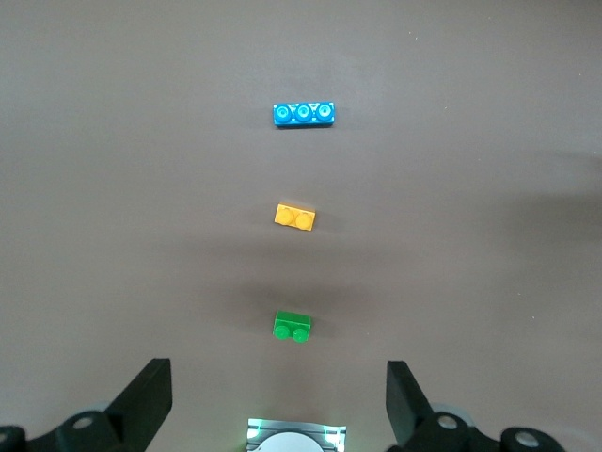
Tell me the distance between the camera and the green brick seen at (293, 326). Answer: Roughly 63.3cm.
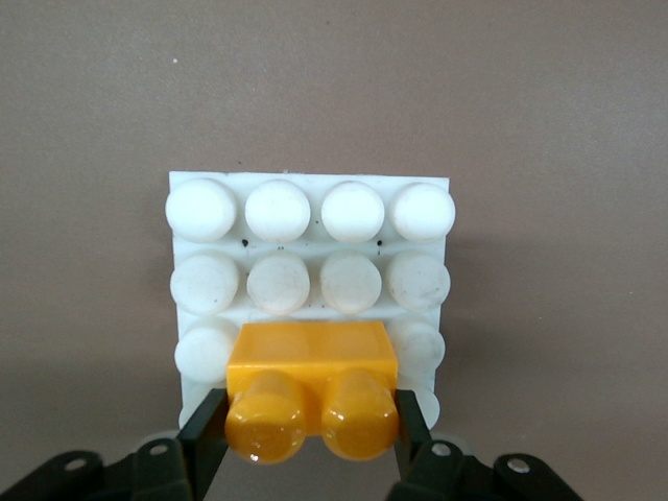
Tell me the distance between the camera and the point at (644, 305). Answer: Roughly 21.8cm.
